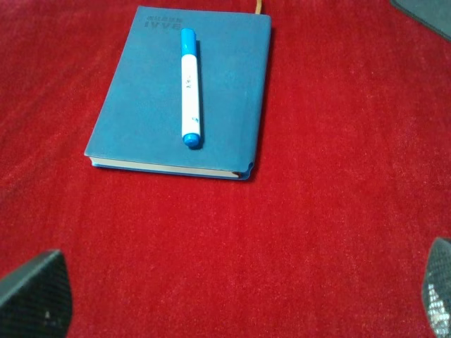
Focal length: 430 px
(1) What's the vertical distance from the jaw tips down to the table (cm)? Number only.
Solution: 21.0
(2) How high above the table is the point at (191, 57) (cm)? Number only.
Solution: 2.7
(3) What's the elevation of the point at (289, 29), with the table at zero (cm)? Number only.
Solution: 0.0
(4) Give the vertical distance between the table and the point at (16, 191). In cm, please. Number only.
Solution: 0.0
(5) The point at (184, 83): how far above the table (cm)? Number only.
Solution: 2.7
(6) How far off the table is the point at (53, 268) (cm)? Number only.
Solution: 23.3
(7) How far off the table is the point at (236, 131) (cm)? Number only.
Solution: 1.5
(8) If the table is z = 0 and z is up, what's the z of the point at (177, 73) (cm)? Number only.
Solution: 1.6
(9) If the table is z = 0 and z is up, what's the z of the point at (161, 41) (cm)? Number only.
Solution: 1.5
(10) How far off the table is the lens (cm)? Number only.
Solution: 33.1
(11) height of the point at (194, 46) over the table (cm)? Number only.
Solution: 2.4
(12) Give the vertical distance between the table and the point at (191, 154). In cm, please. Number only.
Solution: 1.6
